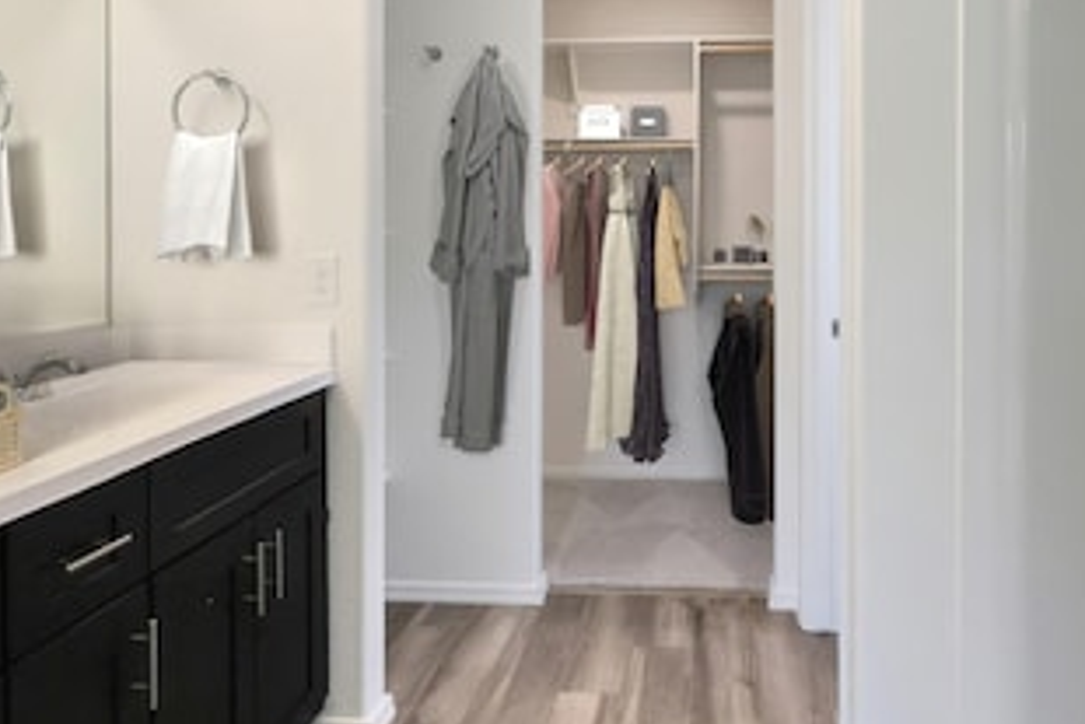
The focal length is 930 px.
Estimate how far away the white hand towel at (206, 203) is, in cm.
221.5
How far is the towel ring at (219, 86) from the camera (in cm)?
229.5
